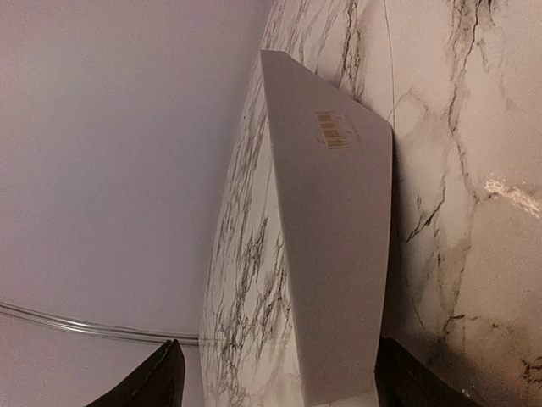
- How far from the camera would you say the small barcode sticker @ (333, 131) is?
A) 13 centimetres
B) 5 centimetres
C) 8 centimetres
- A) 13 centimetres
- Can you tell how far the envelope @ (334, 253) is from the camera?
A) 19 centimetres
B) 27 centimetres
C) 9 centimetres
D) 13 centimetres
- C) 9 centimetres
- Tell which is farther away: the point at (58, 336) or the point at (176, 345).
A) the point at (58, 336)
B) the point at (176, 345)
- A) the point at (58, 336)
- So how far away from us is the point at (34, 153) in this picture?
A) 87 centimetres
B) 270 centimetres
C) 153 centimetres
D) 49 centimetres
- D) 49 centimetres
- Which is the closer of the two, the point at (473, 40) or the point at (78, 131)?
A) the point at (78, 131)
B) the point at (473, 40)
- B) the point at (473, 40)
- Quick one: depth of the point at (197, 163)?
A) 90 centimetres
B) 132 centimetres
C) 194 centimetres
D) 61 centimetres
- D) 61 centimetres
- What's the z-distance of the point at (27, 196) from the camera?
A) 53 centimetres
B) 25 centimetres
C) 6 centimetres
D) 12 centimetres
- A) 53 centimetres
